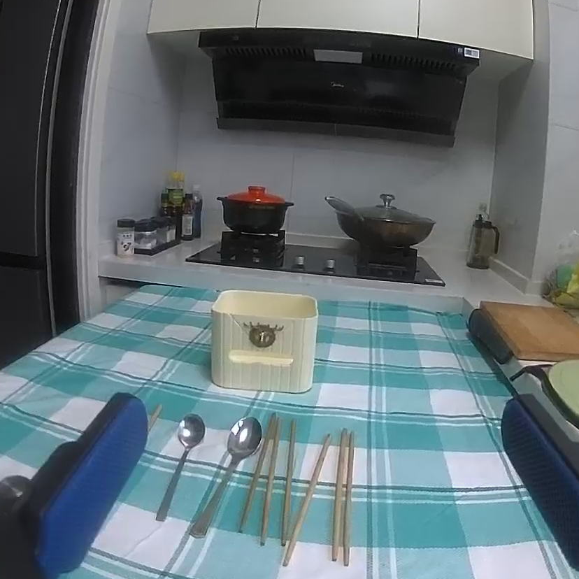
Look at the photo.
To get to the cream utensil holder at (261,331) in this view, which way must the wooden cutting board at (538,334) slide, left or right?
left
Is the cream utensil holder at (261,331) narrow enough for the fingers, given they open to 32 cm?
yes
